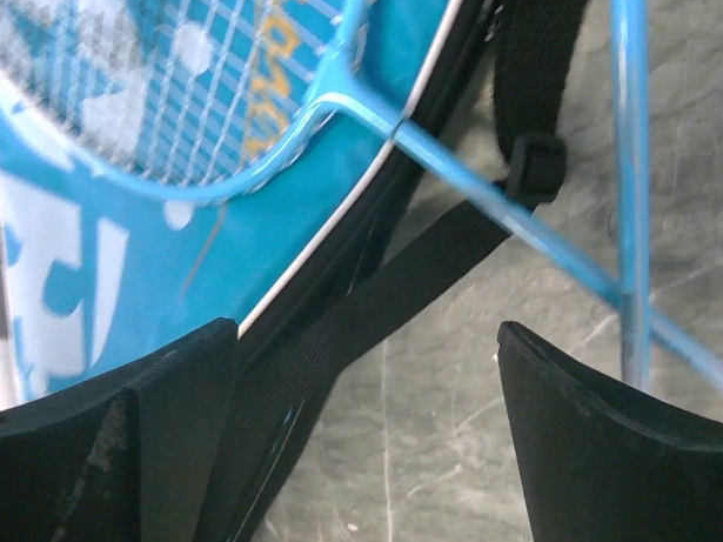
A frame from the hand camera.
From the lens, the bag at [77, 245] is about 24.2 centimeters away.
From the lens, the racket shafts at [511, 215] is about 14.4 centimeters away.
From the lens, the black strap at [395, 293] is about 16.8 centimeters away.
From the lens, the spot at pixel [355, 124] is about 16.5 centimeters away.
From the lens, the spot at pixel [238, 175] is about 19.3 centimeters away.
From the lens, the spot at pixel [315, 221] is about 18.4 centimeters away.
